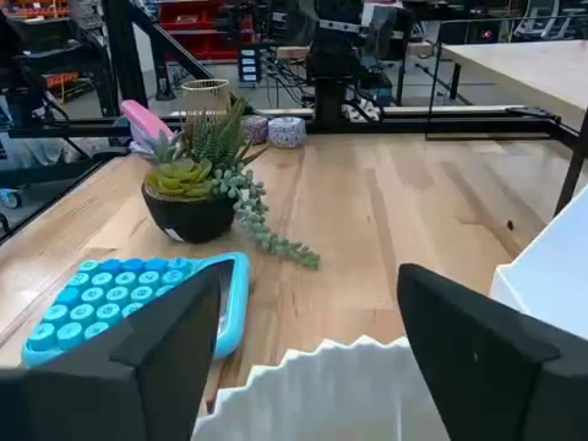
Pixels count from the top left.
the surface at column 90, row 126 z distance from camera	74.1cm.
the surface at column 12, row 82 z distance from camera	70.8cm.
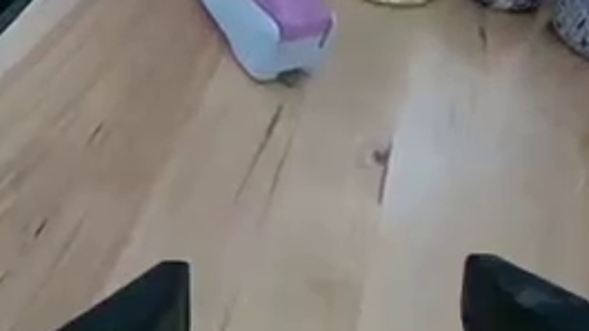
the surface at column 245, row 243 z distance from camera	27.3cm.
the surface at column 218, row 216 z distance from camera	27.9cm.
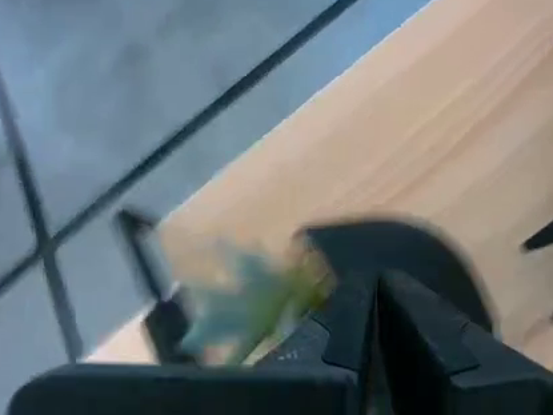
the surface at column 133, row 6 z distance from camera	208.2cm.
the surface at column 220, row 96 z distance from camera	166.1cm.
